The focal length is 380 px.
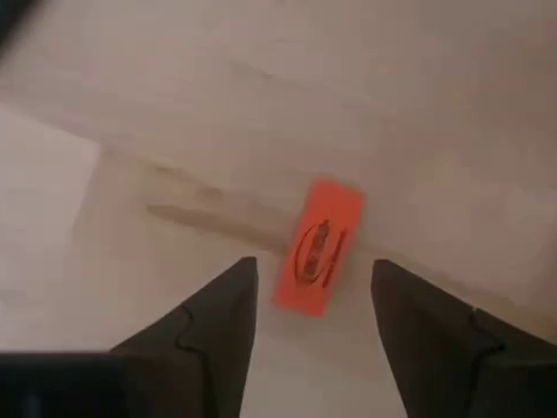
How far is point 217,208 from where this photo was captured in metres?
0.147

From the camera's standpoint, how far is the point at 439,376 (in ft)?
0.217

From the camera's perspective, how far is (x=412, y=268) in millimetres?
148

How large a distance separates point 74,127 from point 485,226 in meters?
0.163

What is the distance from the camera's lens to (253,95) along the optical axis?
14.2cm

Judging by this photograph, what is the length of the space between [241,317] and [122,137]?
0.100m

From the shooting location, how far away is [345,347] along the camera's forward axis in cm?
15.3

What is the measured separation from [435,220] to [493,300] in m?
0.041

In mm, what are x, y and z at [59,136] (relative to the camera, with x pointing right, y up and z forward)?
(-83, 28, 144)

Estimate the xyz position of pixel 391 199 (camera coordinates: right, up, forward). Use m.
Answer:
(0.044, 0.004, 0.146)

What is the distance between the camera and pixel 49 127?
144mm

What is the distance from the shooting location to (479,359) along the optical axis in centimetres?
5.5

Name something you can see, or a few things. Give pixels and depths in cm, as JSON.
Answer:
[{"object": "orange eraser", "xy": [318, 245], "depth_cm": 14.7}]

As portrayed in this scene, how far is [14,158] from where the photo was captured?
0.476 feet
